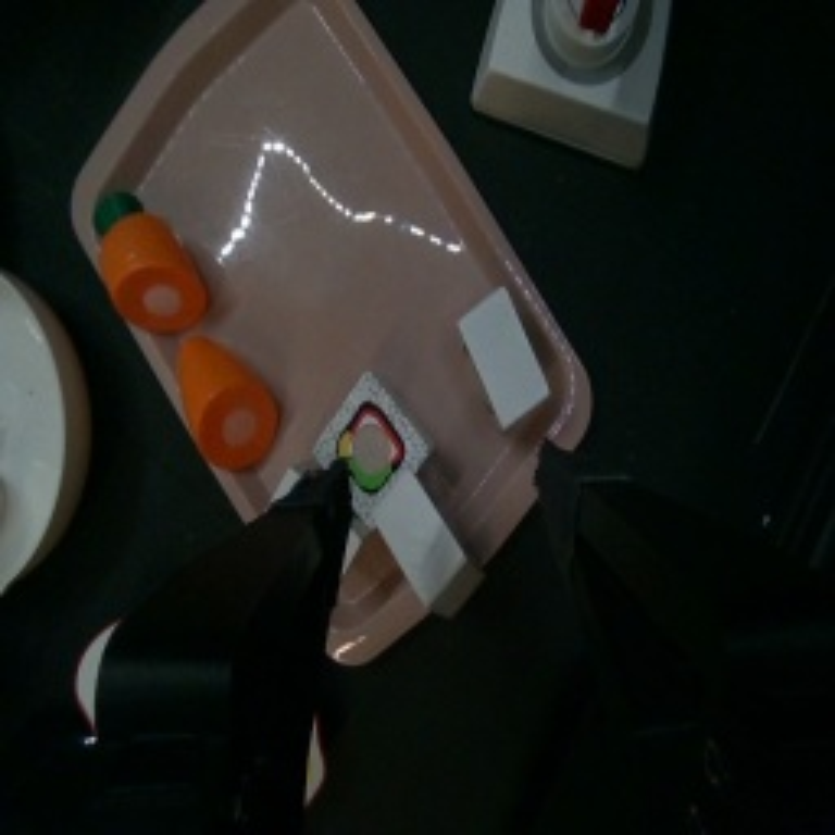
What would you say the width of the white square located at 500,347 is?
about 2.0 centimeters

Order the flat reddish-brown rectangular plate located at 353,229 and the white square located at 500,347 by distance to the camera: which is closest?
the white square

